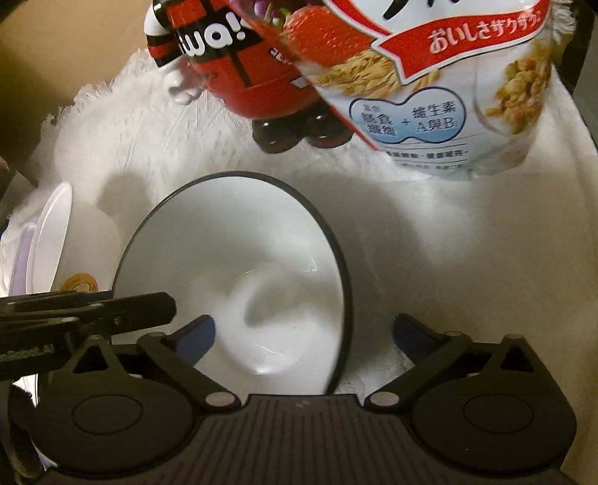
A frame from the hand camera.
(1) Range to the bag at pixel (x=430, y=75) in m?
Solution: 0.092
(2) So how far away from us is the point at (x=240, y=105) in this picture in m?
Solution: 0.154
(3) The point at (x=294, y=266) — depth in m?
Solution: 0.144
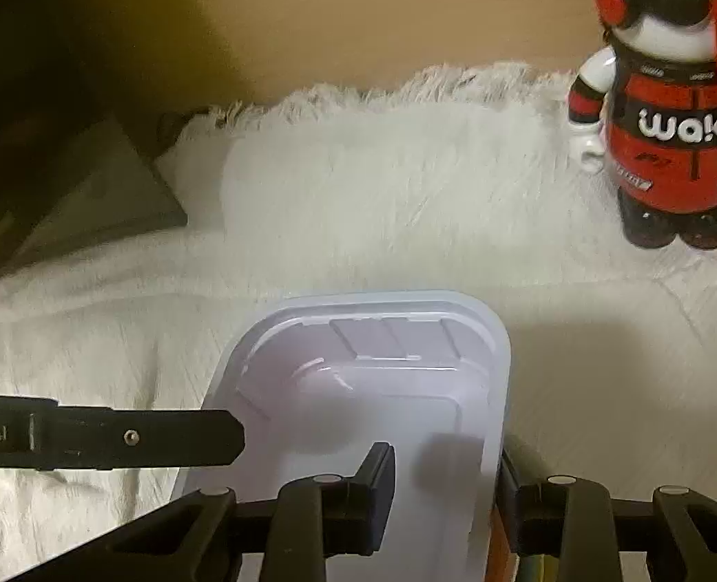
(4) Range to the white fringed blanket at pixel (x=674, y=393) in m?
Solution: 0.267
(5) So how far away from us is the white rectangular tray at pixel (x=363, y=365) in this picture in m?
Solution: 0.197
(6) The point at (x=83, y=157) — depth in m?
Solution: 0.399
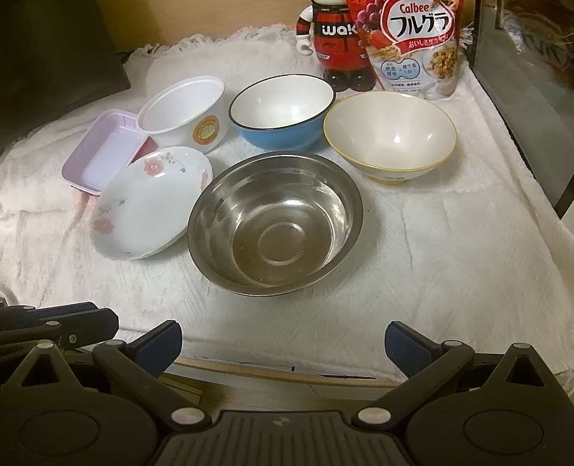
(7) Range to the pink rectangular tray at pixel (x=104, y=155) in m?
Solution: 0.476
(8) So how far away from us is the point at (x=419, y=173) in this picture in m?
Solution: 0.293
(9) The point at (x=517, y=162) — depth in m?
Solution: 0.296
